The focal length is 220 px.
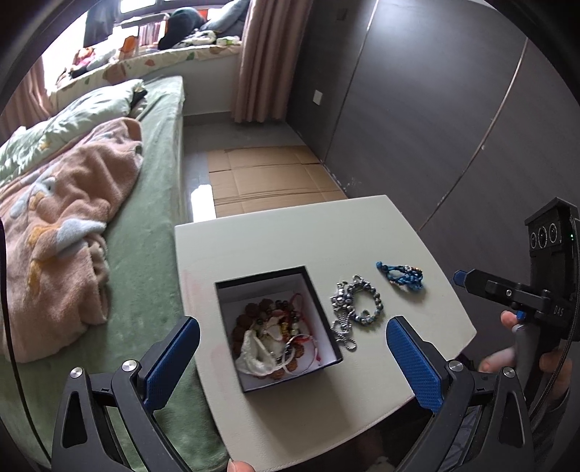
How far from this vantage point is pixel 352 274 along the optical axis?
332mm

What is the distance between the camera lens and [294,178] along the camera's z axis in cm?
117.5

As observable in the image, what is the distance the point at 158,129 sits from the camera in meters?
0.498

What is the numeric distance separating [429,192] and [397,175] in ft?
0.567

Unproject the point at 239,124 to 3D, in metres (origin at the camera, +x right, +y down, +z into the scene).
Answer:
(-0.408, -0.988, 1.489)

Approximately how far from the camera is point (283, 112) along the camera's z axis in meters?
1.504

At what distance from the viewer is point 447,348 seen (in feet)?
0.894

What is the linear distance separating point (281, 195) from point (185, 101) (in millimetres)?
1091

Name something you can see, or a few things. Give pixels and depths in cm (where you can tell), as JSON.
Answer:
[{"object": "black box", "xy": [305, 280], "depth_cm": 24.8}, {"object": "pink blanket", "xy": [62, 225]}, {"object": "beaded bracelet", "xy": [353, 309]}, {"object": "white table", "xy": [283, 240], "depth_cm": 34.5}, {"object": "blue woven bracelet", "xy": [401, 276]}, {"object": "bed", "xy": [160, 189], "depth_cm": 37.0}]

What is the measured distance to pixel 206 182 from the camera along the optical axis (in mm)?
1045

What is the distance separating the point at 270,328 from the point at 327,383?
0.097 m

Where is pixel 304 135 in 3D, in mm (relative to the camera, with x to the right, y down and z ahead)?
(91, -829, 1433)

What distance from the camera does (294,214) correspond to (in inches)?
15.07

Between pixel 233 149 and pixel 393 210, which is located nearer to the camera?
pixel 393 210

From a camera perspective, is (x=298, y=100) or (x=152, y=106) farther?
(x=298, y=100)

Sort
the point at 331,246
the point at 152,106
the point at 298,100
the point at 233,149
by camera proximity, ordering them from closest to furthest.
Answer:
the point at 331,246
the point at 152,106
the point at 233,149
the point at 298,100

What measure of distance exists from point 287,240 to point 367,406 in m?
0.265

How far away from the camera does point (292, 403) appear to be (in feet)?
0.689
